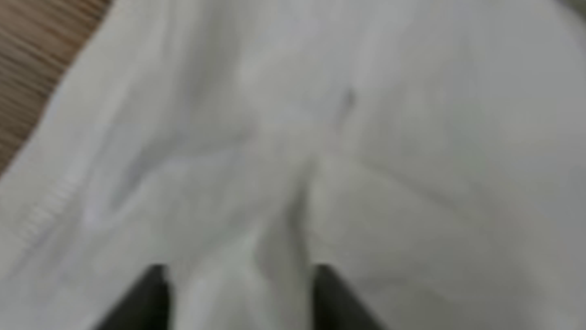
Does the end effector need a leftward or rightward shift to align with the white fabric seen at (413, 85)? Right, as far as I can tell.
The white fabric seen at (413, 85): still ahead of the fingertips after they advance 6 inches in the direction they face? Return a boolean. false
